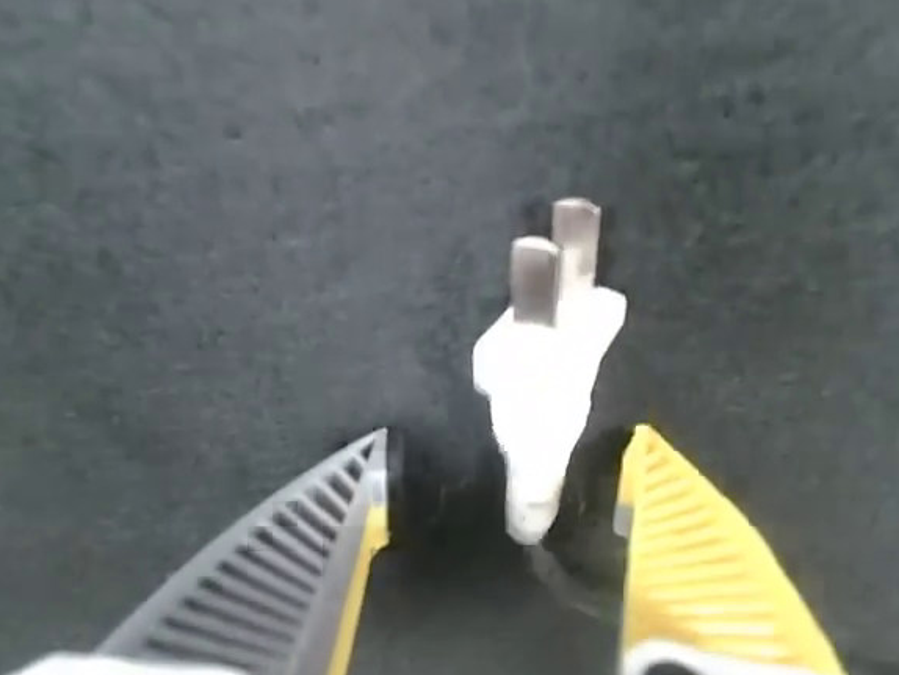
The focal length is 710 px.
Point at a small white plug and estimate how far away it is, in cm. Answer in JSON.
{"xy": [536, 359], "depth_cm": 10.7}
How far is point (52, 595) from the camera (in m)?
0.141
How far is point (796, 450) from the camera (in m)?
0.124
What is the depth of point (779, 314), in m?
0.113
